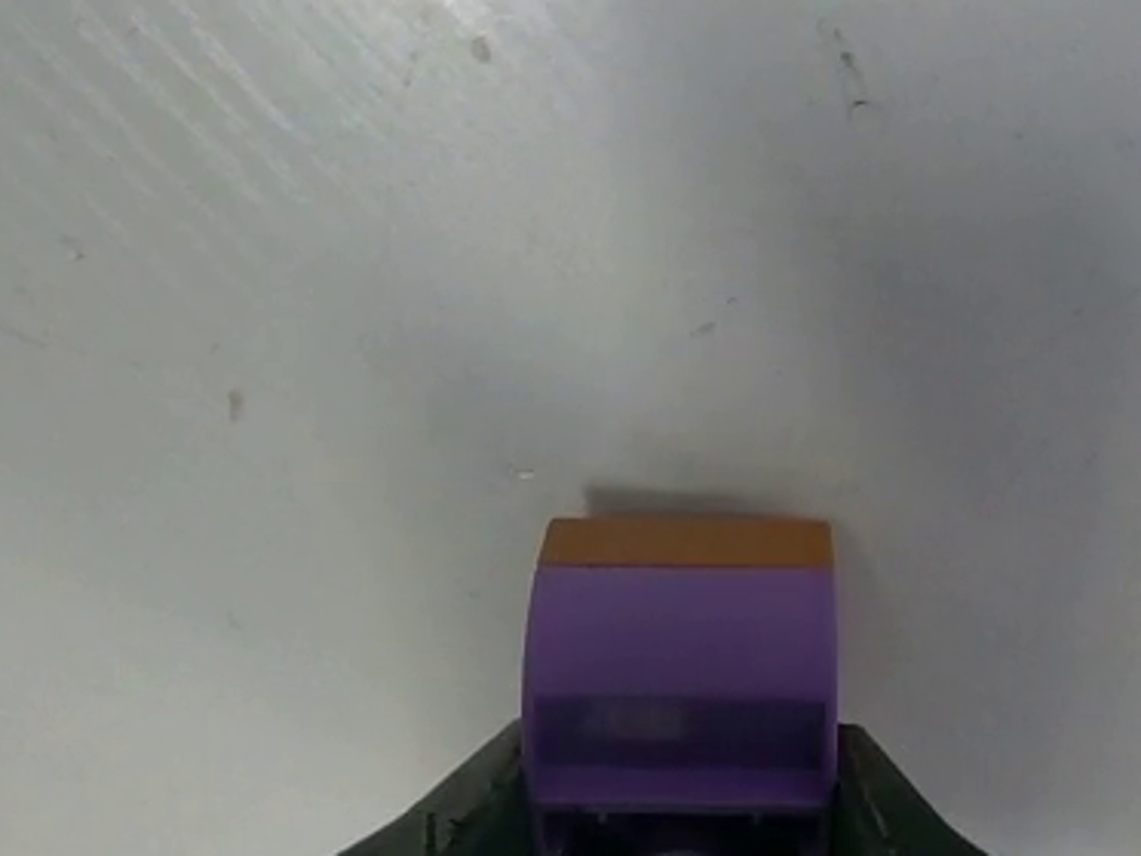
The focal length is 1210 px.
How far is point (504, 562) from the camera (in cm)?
14.6
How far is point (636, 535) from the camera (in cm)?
13.1
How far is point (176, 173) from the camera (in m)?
0.120
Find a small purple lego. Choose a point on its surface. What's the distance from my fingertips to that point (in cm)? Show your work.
Where the fingertips would meet: at (684, 749), depth ≈ 14.9 cm
Small purple lego: at (682, 633), depth ≈ 12.1 cm
Forward = object depth − fingertip depth = 12.1 − 14.9 = -2.8 cm
Right of the fingertips ≈ 0.1 cm
Down from the fingertips ≈ -1.5 cm
Total distance = √(forward² + right² + down²) = √((-2.8)² + 0.1² + (-1.5)²) = 3.2 cm
